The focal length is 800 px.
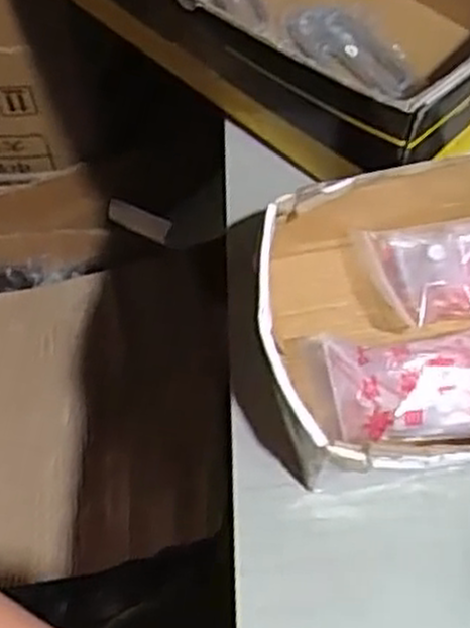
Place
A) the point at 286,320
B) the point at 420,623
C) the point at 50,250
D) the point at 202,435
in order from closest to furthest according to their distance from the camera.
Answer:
the point at 420,623, the point at 286,320, the point at 202,435, the point at 50,250

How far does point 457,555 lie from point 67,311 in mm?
689

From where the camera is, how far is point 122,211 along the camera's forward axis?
101.5 cm

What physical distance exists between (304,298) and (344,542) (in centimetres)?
14.4

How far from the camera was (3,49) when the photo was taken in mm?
790

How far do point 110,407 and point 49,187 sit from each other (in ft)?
0.891

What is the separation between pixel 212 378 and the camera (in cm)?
90.9

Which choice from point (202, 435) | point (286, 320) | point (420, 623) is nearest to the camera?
point (420, 623)

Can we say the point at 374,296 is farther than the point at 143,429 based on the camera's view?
No

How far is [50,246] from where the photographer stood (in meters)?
1.043

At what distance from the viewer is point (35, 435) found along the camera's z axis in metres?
0.976

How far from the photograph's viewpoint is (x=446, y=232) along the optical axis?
19.29 inches

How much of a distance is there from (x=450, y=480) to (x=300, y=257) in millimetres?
158

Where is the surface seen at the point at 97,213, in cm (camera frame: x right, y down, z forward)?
(-17.4, -12.9, 102.4)

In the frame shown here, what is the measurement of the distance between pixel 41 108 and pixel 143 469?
0.410 m

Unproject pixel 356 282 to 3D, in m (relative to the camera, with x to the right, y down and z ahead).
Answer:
(0.076, -0.020, 0.496)

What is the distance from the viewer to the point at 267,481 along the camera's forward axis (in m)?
0.449

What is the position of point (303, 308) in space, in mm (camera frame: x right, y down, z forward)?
(42, -4, 494)

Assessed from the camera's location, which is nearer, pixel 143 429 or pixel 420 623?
pixel 420 623

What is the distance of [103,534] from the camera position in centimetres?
90.4

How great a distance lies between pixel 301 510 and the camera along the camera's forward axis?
1.440ft

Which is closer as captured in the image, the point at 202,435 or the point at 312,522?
the point at 312,522

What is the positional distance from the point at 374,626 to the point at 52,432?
63.2cm
